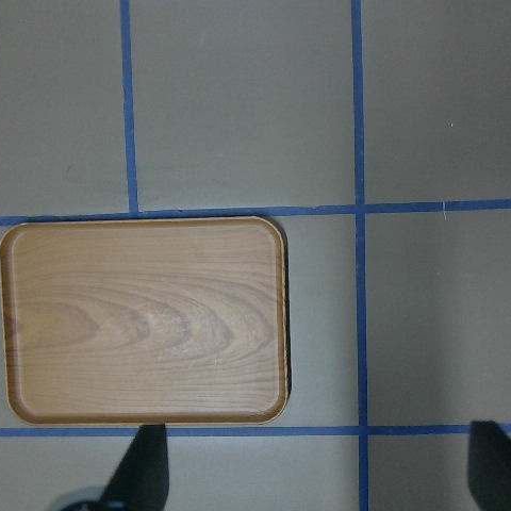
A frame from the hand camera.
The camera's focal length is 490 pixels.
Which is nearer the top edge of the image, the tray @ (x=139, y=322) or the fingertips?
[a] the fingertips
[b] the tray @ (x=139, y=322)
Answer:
b
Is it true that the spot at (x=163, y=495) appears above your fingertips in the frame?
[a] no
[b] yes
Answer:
a
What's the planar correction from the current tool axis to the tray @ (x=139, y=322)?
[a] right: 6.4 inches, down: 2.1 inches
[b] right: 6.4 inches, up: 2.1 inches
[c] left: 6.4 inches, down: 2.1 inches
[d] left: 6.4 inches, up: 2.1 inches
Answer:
c
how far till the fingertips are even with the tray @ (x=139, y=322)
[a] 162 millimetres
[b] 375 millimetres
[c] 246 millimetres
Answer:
b
